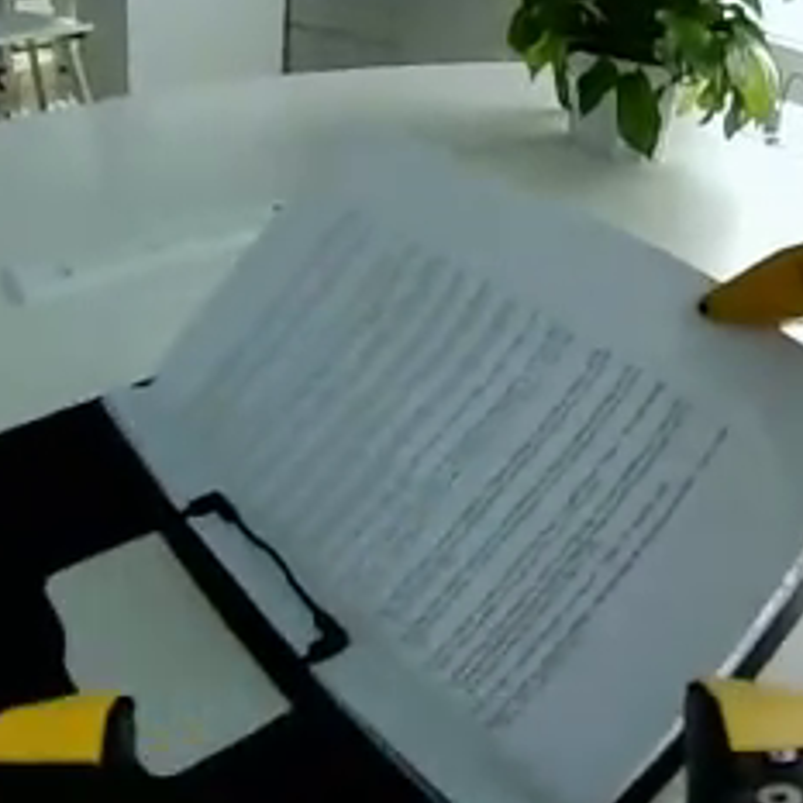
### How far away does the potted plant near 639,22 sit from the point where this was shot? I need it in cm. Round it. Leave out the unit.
74

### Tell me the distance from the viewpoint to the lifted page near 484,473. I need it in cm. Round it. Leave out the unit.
26

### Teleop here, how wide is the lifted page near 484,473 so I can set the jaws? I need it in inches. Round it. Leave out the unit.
7

